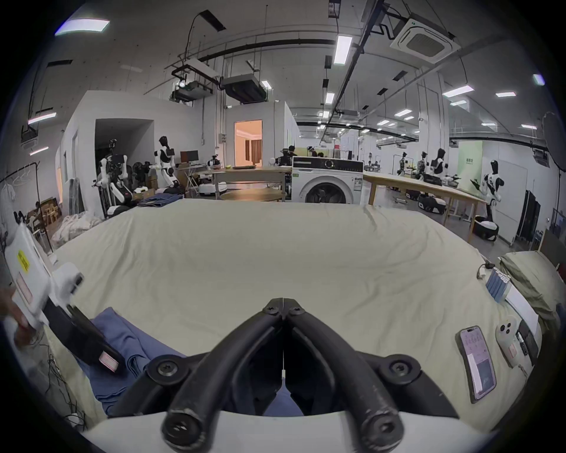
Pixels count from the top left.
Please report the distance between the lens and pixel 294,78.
about 5.87 metres
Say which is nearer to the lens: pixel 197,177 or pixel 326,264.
pixel 326,264
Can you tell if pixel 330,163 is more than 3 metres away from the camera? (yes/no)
no
